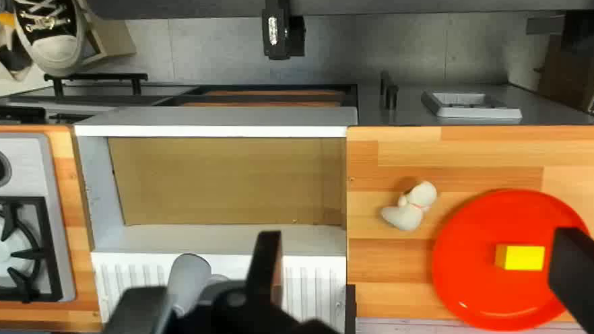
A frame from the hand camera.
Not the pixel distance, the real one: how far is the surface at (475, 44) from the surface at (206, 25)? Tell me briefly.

Somewhere around 61.9 cm.

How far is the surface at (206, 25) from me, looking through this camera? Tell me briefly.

Its depth is about 118.7 cm.

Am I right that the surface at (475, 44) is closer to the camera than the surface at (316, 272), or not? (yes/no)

No

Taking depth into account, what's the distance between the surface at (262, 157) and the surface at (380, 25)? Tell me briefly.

~58.6 cm

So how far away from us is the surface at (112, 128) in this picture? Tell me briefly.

Its depth is about 66.8 cm.

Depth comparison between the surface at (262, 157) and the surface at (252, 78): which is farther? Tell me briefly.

The surface at (252, 78) is more distant.

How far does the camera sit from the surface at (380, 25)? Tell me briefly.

The surface at (380, 25) sits about 112.6 cm away.

